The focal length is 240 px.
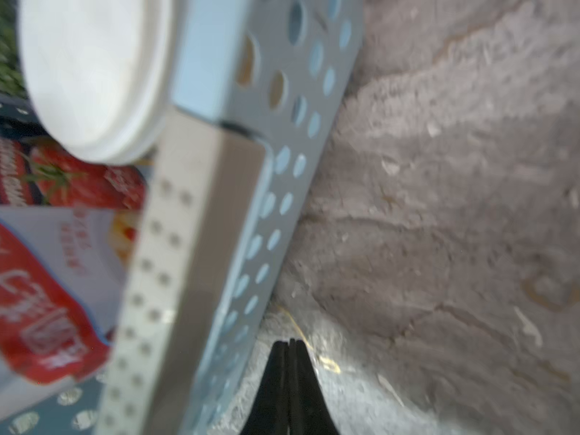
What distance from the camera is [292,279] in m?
0.13

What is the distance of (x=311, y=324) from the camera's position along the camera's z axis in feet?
0.40

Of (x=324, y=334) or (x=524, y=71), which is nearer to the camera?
(x=524, y=71)

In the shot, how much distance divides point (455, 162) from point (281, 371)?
93mm

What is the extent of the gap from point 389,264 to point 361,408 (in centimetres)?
6.4

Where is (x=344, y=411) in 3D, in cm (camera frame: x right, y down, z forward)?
(2.6, 8.6, 11.5)

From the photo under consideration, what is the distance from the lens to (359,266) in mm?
110

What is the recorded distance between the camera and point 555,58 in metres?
0.08

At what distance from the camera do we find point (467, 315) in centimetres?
9.1

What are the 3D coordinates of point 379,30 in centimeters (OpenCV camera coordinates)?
(3.8, -7.4, 10.3)

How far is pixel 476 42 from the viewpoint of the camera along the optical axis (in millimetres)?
88

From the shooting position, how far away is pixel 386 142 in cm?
10.2

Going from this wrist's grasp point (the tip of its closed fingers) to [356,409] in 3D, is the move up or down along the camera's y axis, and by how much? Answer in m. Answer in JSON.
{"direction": "down", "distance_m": 0.033}

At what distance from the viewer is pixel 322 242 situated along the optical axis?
0.12m

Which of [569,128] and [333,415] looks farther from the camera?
[333,415]

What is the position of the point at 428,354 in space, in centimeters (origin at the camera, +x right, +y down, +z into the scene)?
(5.6, 5.2, 9.8)

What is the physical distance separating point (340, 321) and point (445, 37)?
11.8cm

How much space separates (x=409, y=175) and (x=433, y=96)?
0.098 ft

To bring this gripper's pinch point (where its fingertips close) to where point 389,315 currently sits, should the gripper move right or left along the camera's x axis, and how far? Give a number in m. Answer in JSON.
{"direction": "right", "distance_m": 0.041}

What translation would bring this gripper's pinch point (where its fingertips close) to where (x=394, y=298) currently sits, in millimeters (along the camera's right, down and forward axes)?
(43, -17, 8)

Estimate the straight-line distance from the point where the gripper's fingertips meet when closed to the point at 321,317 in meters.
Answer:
0.03

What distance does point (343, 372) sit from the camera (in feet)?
0.38

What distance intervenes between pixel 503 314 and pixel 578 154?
54 millimetres
